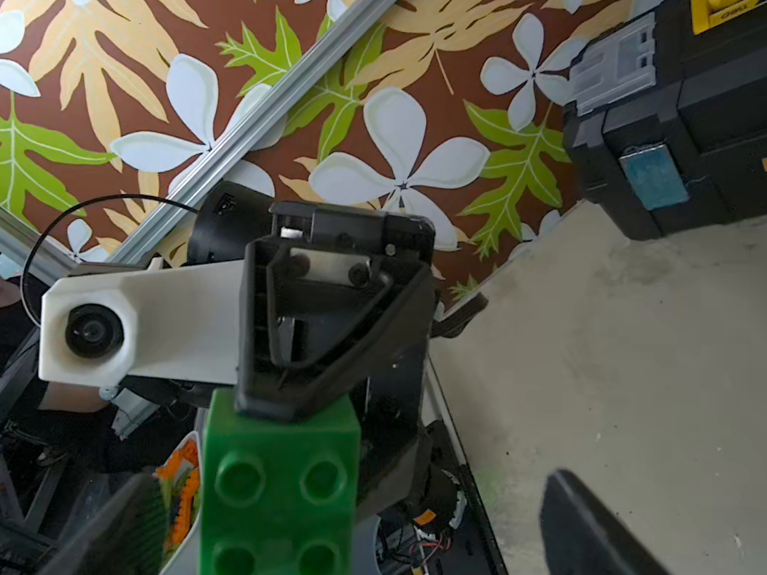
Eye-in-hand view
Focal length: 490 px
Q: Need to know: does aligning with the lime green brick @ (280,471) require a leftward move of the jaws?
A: yes
